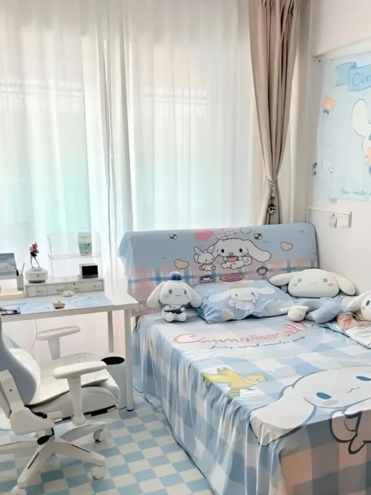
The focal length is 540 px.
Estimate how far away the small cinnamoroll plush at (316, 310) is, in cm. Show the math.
Edge pixels: (287, 311), (345, 310)
True size: about 34.9 cm
Size in the image = sqrt((345 - 287)^2 + (311 - 310)^2) = 58 px
Depth = focal length * true size / size in the image = 540 * 34.9 / 58 = 324.9 cm
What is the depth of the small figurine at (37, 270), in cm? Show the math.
Edge pixels: (35, 242), (35, 283)
True size: about 22.7 cm
Size in the image = 283 - 242 = 41 px
Depth = focal length * true size / size in the image = 540 * 22.7 / 41 = 299.0 cm
